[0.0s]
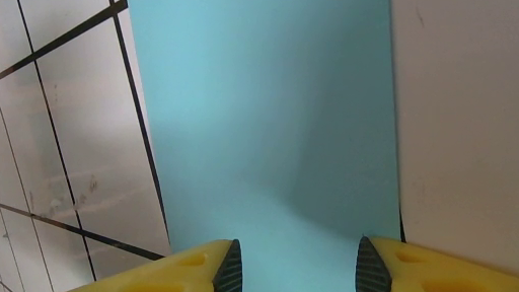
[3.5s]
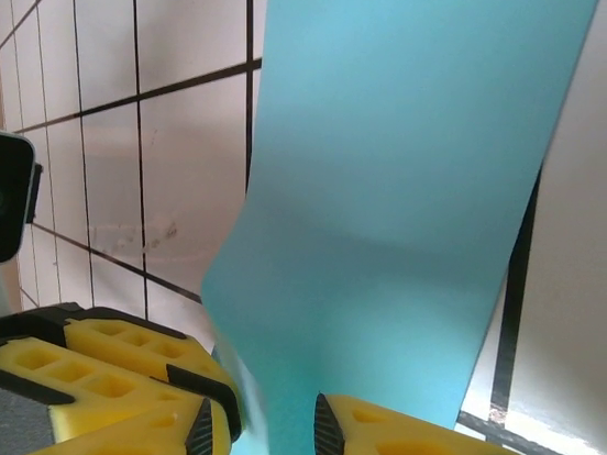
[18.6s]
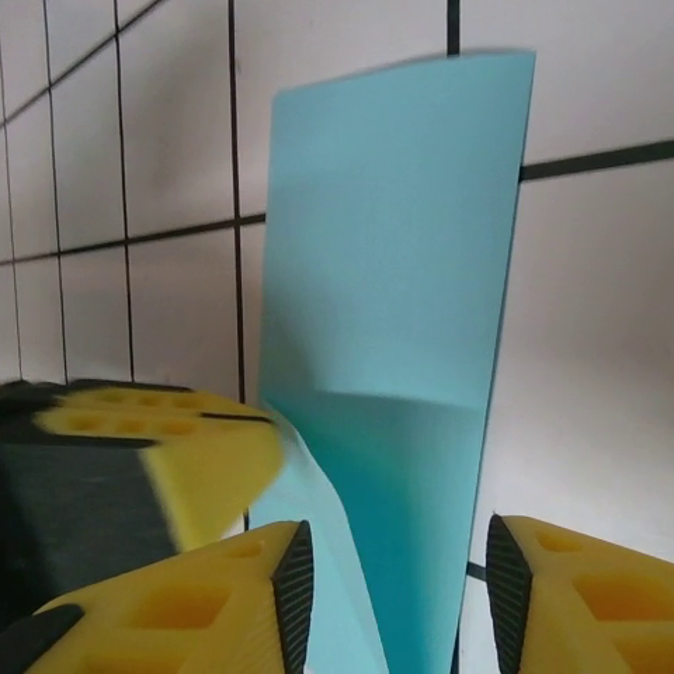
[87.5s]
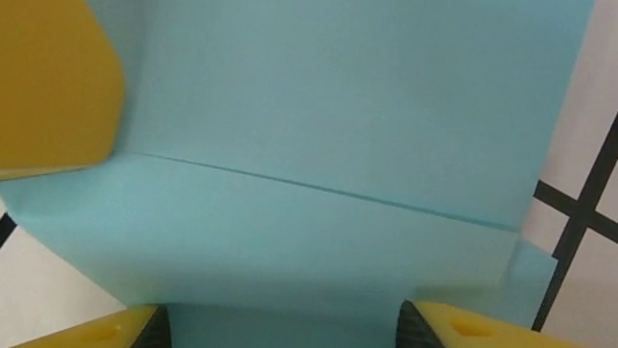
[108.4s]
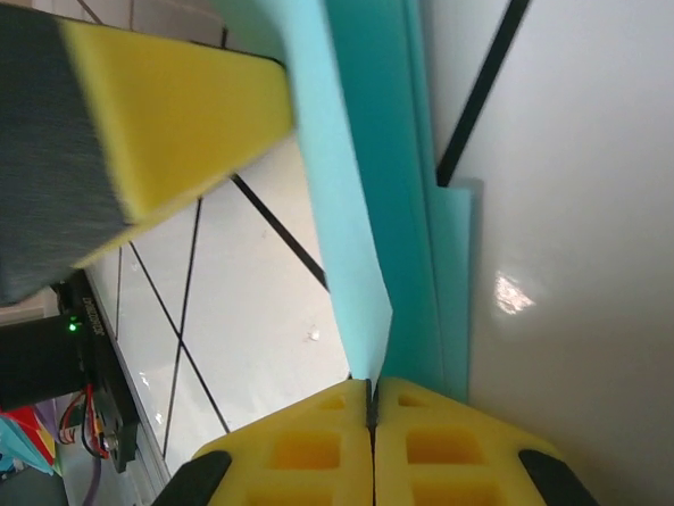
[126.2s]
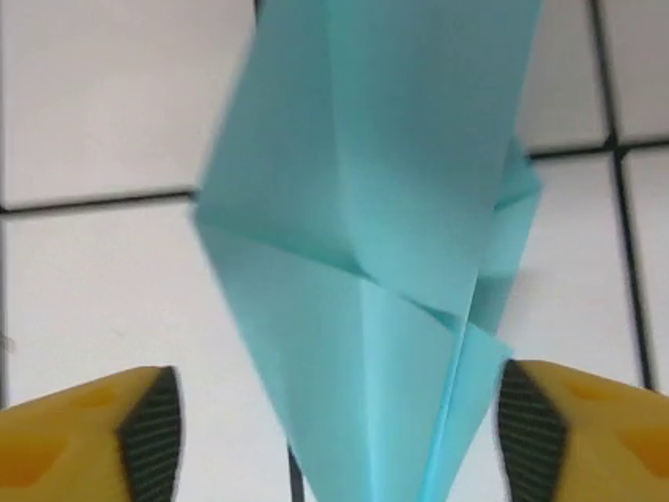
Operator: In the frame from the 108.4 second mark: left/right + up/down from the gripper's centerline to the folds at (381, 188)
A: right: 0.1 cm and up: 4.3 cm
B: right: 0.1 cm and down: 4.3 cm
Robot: A
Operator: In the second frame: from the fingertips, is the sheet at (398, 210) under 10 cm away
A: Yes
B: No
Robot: A
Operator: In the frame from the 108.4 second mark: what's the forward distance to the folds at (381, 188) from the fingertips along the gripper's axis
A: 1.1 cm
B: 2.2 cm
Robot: A
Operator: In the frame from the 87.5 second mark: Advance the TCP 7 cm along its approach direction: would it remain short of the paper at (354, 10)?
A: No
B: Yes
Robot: A
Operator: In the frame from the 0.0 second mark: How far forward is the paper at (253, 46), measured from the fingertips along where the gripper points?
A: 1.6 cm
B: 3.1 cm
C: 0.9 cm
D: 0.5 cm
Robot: B
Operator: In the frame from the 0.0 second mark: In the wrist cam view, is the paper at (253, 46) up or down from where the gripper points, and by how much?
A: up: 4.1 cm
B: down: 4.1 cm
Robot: A
